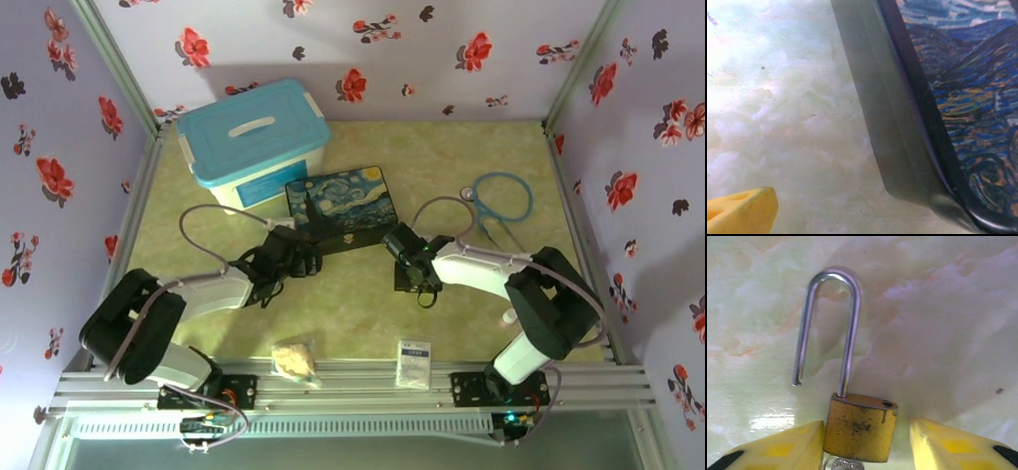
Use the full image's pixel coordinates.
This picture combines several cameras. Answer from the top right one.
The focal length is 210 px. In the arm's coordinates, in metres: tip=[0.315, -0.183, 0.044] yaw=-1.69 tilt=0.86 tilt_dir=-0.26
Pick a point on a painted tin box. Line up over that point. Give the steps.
Painted tin box: pixel (971, 109)
Spot straight below the gripper: (871, 187)
Offset right in the picture ≈ 0.013 m
Offset up in the picture ≈ 0.016 m
Picture right, in the arm's axes = (cos(yaw), sin(yaw)) = (cos(-1.69), sin(-1.69)) = (-0.119, -0.993)
Picture up, in the arm's axes = (-sin(yaw), cos(yaw)) = (0.993, -0.119)
Move = offset right × picture right + offset up × picture up = 0.013 × (-0.119, -0.993) + 0.016 × (0.993, -0.119) = (0.014, -0.015) m
Target = tip + move = (0.315, -0.183) + (0.014, -0.015) = (0.329, -0.198) m
Length of the move = √(0.014² + (-0.015)²) = 0.021 m
Lined up already (within 0.02 m)? 0.021 ≥ 0.02, so no
